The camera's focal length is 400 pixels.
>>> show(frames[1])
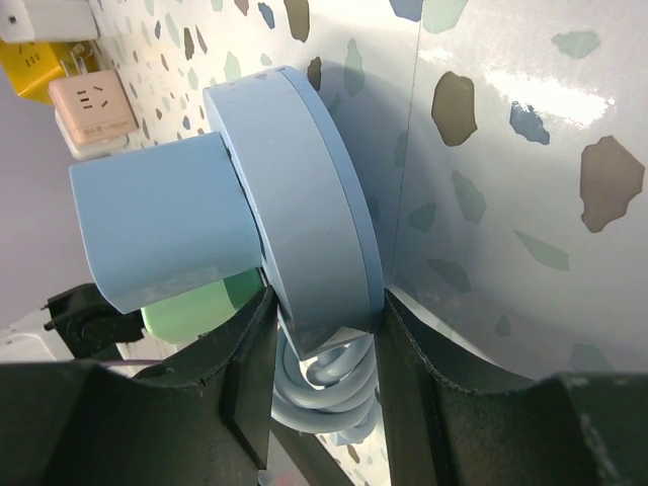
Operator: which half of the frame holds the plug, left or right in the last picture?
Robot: left
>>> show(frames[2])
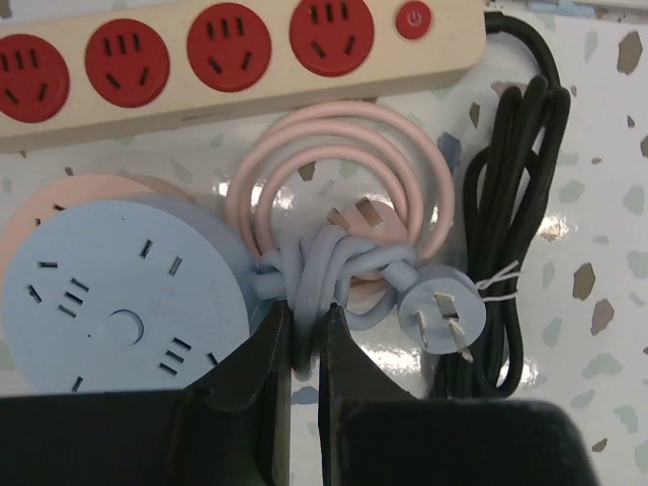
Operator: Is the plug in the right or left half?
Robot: right
